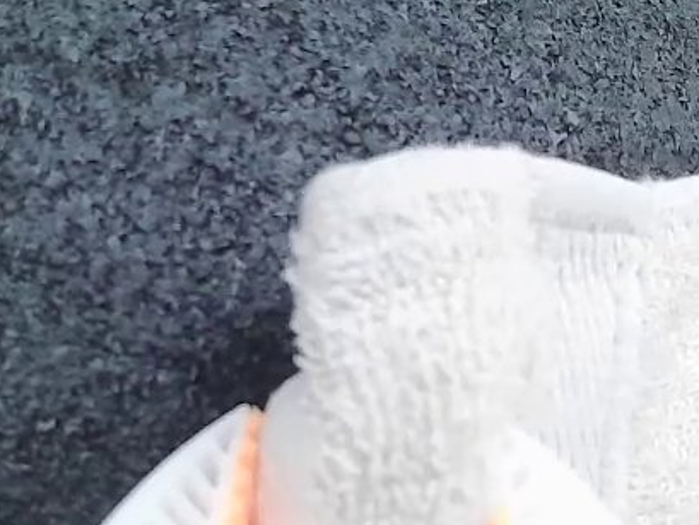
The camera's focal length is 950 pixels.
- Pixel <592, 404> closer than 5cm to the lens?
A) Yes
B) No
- B
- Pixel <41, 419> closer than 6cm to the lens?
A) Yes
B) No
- B
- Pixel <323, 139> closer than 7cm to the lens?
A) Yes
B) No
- B
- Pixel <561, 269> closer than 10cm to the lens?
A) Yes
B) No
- B
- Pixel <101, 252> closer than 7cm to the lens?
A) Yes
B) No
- B
